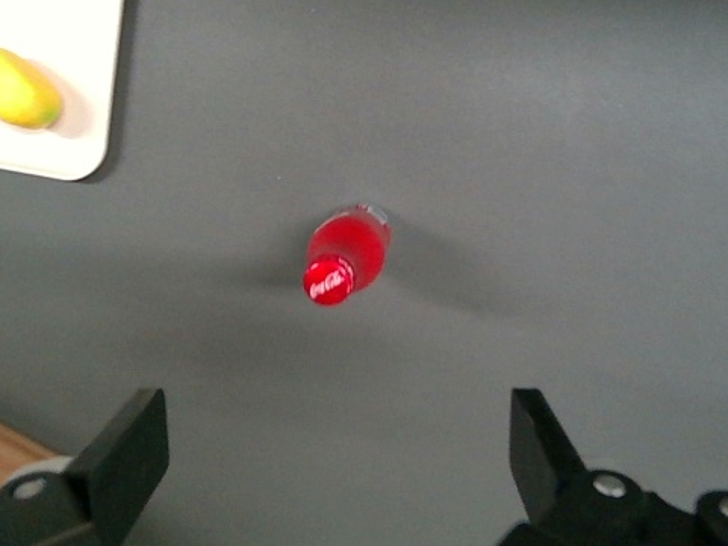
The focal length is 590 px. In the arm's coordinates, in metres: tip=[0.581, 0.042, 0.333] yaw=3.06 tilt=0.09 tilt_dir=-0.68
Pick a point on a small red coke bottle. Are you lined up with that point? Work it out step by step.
Small red coke bottle: at (350, 244)
Going straight down, the gripper lands at: (382, 250)
Error right in the image ≈ -0.016 m
Error up in the image ≈ 0.011 m
Image right, in the arm's axes = (cos(yaw), sin(yaw)) = (cos(3.06), sin(3.06)) = (-0.997, 0.082)
Image up, in the arm's axes = (-sin(yaw), cos(yaw)) = (-0.082, -0.997)
Move = error right × image right + error up × image up = -0.016 × (-0.997, 0.082) + 0.011 × (-0.082, -0.997) = (0.015, -0.012) m
Target = tip + move = (0.581, 0.042) + (0.015, -0.012) = (0.596, 0.030) m
Length of the move = √(0.015² + (-0.012)²) = 0.019 m
Lined up (within 0.02 m)? 0.019 < 0.02, so yes
